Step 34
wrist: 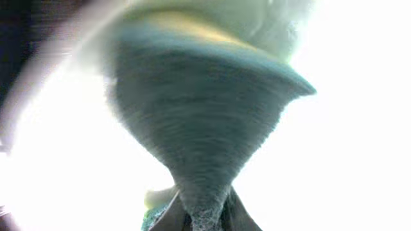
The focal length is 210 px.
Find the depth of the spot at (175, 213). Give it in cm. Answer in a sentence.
The spot at (175, 213) sits about 6.3 centimetres away.
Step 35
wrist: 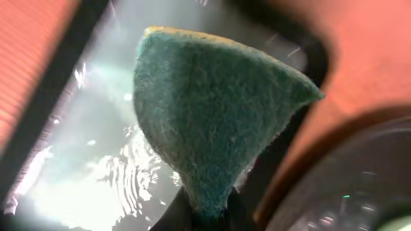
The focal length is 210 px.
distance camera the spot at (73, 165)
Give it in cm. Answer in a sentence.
It's 18.3 centimetres away.
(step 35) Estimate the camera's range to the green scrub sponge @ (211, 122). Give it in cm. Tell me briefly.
Approximately 7.1 centimetres.
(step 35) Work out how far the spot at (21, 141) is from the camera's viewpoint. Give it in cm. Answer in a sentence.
The spot at (21, 141) sits about 17.7 centimetres away.
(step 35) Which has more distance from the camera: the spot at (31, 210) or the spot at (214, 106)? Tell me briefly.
Farther: the spot at (31, 210)
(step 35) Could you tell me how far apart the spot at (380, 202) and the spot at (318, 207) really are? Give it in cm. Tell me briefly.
roughly 7.8 centimetres
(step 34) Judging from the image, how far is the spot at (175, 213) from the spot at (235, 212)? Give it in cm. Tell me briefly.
About 1.9 centimetres apart.
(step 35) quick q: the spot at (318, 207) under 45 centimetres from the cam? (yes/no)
yes
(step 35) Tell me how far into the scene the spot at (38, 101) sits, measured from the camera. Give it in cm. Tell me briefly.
17.6 centimetres or so.
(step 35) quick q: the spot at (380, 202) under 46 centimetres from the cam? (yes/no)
yes
